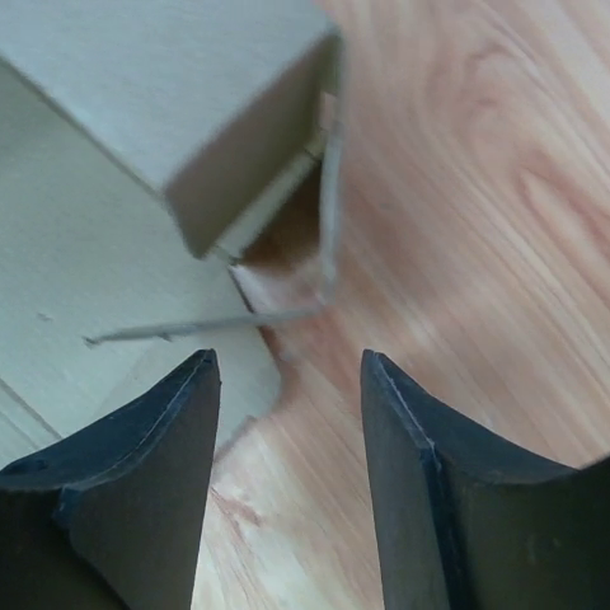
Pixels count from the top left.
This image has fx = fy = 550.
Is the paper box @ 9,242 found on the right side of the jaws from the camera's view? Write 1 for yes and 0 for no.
0

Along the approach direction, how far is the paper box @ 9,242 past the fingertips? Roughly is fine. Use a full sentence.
In the pointing direction, the distance still to close between the jaws and the paper box @ 9,242 is 0.07 metres.

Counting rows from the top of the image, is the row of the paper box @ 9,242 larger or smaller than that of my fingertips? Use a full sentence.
The row number is smaller for the paper box @ 9,242.

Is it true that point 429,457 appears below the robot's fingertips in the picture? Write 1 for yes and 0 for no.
1.

